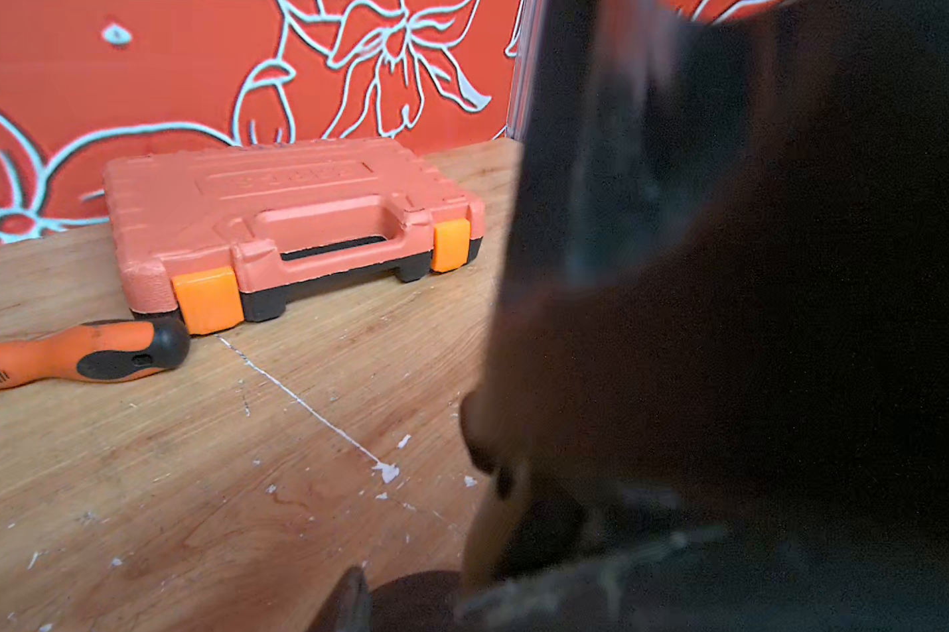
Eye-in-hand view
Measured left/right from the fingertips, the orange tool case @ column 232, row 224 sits 0.152 m to the left.
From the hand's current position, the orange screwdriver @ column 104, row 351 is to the left.
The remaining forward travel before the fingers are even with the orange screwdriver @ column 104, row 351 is 0.152 m.
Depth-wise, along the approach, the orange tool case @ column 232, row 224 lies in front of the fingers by 0.242 m.
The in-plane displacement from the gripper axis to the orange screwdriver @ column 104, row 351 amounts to 0.193 m to the left and 0.032 m down.
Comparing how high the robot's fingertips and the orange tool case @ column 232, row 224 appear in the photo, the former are lower.
